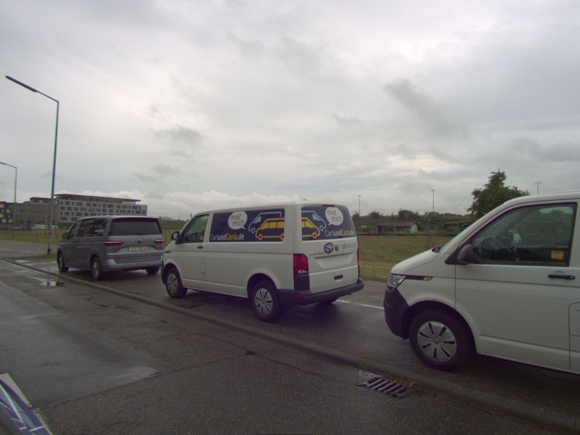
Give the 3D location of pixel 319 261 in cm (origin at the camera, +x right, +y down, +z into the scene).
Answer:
(48, 68, 574)

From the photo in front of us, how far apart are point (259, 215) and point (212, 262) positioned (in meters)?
1.43

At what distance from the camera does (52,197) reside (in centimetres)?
1976

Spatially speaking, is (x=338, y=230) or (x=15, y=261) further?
(x=15, y=261)

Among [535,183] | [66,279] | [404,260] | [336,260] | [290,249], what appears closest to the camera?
[535,183]

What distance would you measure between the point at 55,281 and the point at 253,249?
314 inches

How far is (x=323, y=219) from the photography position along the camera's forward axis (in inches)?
236

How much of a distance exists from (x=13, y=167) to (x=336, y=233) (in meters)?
49.8

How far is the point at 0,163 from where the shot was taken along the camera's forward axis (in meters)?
41.7

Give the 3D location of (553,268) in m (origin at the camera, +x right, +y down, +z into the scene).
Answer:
(2.39, 0.45, 3.25)

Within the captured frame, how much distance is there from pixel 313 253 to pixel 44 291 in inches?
284

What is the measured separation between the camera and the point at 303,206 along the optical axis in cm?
583

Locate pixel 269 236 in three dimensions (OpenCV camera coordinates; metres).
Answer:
(-0.33, 0.30, 5.99)

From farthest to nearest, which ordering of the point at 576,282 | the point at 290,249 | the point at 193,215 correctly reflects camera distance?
the point at 193,215, the point at 290,249, the point at 576,282

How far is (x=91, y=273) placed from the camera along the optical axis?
10828 mm

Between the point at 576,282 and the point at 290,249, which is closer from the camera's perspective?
the point at 576,282

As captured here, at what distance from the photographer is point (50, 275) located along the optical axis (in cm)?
1201

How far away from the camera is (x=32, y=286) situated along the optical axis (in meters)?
9.39

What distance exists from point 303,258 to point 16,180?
49599mm

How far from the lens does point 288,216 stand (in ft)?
19.0

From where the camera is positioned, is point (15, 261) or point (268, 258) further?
point (15, 261)

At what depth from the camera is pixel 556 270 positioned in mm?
3211

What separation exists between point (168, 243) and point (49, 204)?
1538 cm
